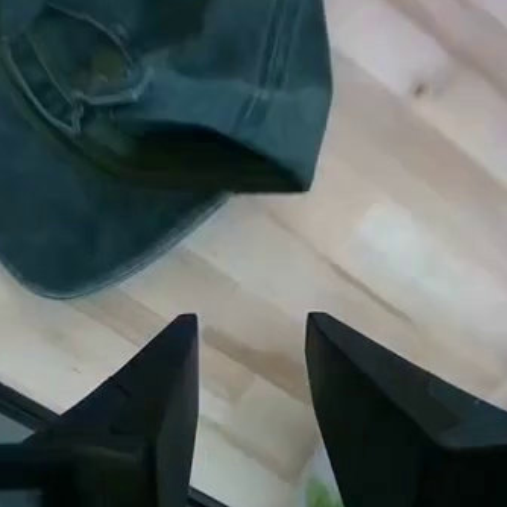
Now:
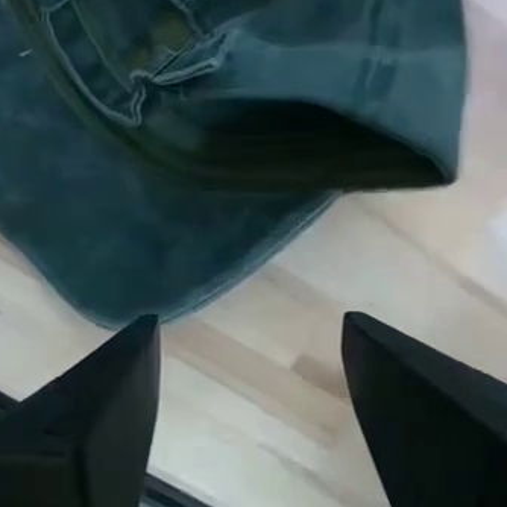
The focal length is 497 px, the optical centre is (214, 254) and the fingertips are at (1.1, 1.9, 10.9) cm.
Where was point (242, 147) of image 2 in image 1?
[157, 153]
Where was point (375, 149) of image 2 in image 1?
[253, 163]
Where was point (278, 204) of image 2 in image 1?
[185, 199]
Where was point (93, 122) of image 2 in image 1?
[40, 127]
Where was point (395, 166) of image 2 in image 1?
[268, 177]
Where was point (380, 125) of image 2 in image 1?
[255, 146]
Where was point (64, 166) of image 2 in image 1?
[14, 161]
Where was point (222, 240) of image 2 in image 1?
[140, 227]
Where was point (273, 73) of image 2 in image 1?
[180, 103]
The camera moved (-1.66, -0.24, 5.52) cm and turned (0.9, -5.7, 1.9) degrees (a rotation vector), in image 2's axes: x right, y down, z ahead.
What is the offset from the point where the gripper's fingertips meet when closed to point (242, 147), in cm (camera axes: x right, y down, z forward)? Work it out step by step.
Same point in image 1: (157, 153)
Lens distortion: small
Corrected for the turn = (157, 153) rotated by (-0.9, 5.7, -1.9) degrees = (204, 163)
Shift in x = 204 − 242 = -38 px
Pixels from centre = 204 − 214 = -10 px
Depth = (focal length × move right − pixels from centre × move ahead) / shift = (497 × (-1.66) − (-10) × 5.52) / (-38) = (-825.02 − (-55.2)) / (-38) = -769.82 / (-38) = 20.3 cm
Right of the camera = (x − centre x) × depth / focal length = (242 − 214) × 20.3 / 497 = 1.1 cm
Down from the camera = (y − centre y) × depth / focal length = (147 − 254) × 20.3 / 497 = -4.4 cm
From the fingertips = (right, down, depth) − fingertips = (1.1, -4.4, 20.3) − (1.1, 1.9, 10.9) = (0.0, -6.3, 9.4) cm
Between the fingers? no
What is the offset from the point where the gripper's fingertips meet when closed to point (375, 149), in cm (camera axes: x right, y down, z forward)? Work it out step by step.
Same point in image 1: (253, 163)
Lens distortion: small
Corrected for the turn = (253, 163) rotated by (-0.9, 5.7, -1.9) degrees = (300, 168)
Shift in x = 300 − 375 = -75 px
Pixels from centre = 300 − 214 = 86 px
Depth = (focal length × move right − pixels from centre × move ahead) / shift = (497 × (-1.66) − 86 × 5.52) / (-75) = (-825.02 − 474.72) / (-75) = -1299.74 / (-75) = 17.3 cm
Right of the camera = (x − centre x) × depth / focal length = (375 − 214) × 17.3 / 497 = 5.6 cm
Down from the camera = (y − centre y) × depth / focal length = (149 − 254) × 17.3 / 497 = -3.7 cm
From the fingertips = (right, down, depth) − fingertips = (5.6, -3.7, 17.3) − (1.1, 1.9, 10.9) = (4.5, -5.6, 6.4) cm
Between the fingers? no
